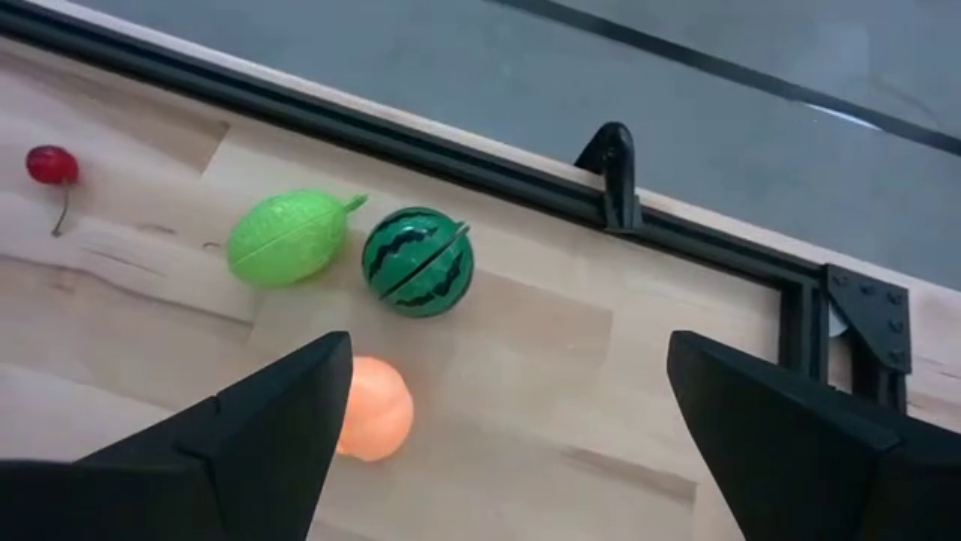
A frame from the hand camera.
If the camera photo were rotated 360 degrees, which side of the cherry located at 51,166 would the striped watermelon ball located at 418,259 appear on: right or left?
Right
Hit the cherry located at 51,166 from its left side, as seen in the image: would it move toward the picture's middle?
Yes
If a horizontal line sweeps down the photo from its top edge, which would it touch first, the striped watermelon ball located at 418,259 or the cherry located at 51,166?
The cherry
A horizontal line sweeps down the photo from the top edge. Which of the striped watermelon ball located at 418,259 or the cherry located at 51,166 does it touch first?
The cherry
